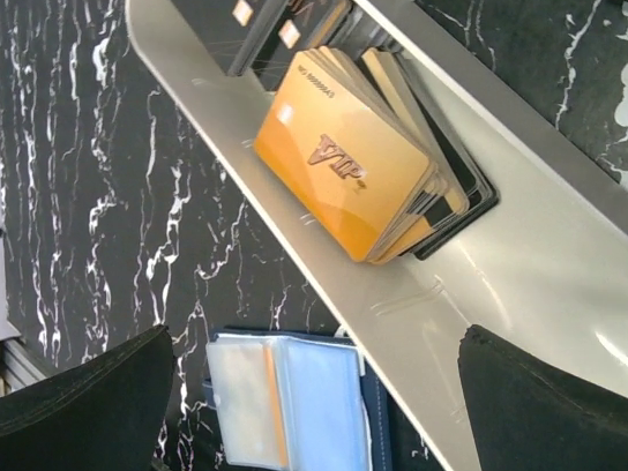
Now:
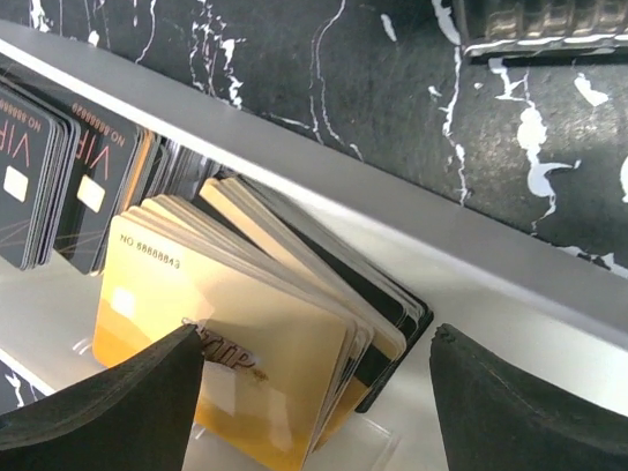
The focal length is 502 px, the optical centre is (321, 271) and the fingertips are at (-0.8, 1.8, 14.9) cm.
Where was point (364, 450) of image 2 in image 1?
[414, 285]
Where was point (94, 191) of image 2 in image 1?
[291, 32]
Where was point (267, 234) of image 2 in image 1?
[398, 97]
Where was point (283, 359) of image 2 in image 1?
[380, 177]
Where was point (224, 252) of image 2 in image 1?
[365, 96]
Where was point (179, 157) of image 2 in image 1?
[357, 26]
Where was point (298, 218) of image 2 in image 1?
[424, 95]
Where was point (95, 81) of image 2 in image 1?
out of view
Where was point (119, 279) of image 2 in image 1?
[287, 98]
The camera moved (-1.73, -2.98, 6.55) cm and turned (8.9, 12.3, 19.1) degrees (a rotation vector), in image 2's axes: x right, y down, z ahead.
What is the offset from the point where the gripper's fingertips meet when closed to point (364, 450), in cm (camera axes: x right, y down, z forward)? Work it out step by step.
In image 1: (414, 285)
Lens distortion: small
Without the rotation = (414, 285) rotated by (-8.9, -12.3, -19.1) degrees = (320, 348)
Disparity in y = 348 - 450 = -102 px
Pixels from centre = 348 - 271 = 77 px
Depth = (focal length * move down - pixels from centre * move ahead) / disparity = (502 * (-2.98) - 77 * 6.55) / (-102) = (-1495.96 - 504.35) / (-102) = -2000.31 / (-102) = 19.6 cm
Right of the camera = (x - centre x) * depth / focal length = (364 - 321) * 19.6 / 502 = 1.7 cm
Down from the camera = (y - centre y) * depth / focal length = (450 - 271) * 19.6 / 502 = 7.0 cm
Offset = (right, down, depth) - fingertips = (1.7, 7.0, 19.6) - (-0.8, 1.8, 14.9) = (2.5, 5.2, 4.7) cm
Is that point where the fingertips would close? no
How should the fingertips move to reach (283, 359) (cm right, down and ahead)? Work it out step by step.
In image 1: (380, 177)
Lens distortion: small
Without the rotation = (380, 177) rotated by (-8.9, -12.3, -19.1) degrees = (253, 259)
Disparity in y = 259 - 359 = -100 px
Pixels from centre = 259 - 271 = -12 px
Depth = (focal length * move down - pixels from centre * move ahead) / disparity = (502 * (-2.98) - (-12) * 6.55) / (-100) = (-1495.96 - (-78.6)) / (-100) = -1417.36 / (-100) = 14.2 cm
Right of the camera = (x - centre x) * depth / focal length = (283 - 321) * 14.2 / 502 = -1.1 cm
Down from the camera = (y - centre y) * depth / focal length = (359 - 271) * 14.2 / 502 = 2.5 cm
Offset = (right, down, depth) - fingertips = (-1.1, 2.5, 14.2) - (-0.8, 1.8, 14.9) = (-0.3, 0.7, -0.7) cm
Is that point where the fingertips would close? yes
